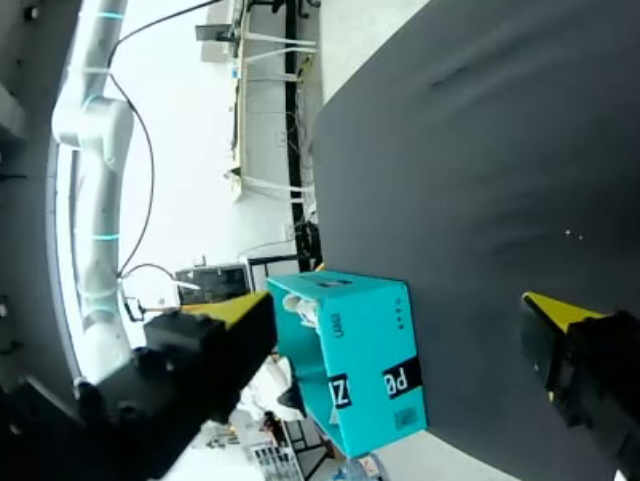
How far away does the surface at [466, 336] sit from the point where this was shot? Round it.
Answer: 41 centimeters
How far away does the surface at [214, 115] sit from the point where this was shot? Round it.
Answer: 320 centimeters
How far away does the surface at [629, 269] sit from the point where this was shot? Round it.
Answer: 19 centimeters
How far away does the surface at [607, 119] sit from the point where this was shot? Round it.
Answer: 19 centimeters
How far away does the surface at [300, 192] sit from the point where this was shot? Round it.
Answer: 347 centimeters
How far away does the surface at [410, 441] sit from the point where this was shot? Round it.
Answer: 215 centimeters
